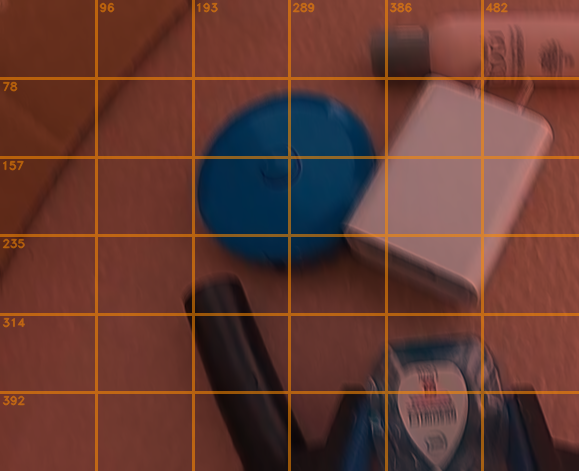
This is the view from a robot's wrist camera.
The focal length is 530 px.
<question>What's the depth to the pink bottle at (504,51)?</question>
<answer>13.4cm</answer>
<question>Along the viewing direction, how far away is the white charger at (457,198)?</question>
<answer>11.6cm</answer>
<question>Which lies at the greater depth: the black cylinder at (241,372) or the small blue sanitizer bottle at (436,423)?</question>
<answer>the black cylinder</answer>
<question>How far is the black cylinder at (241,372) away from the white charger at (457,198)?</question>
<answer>6.4cm</answer>
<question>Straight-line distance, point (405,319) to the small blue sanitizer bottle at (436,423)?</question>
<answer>3.7cm</answer>
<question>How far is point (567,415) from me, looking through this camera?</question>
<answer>11.1cm</answer>
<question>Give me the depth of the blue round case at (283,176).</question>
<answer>13.9cm</answer>
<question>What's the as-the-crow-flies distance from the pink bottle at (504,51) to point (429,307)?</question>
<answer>7.4cm</answer>
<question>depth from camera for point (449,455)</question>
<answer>9.4cm</answer>
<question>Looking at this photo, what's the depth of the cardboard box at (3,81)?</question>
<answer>13.8cm</answer>
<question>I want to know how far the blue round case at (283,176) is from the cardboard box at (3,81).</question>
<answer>9.1cm</answer>
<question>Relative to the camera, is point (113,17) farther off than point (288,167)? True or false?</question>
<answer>true</answer>
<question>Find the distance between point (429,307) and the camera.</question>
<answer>13.0cm</answer>
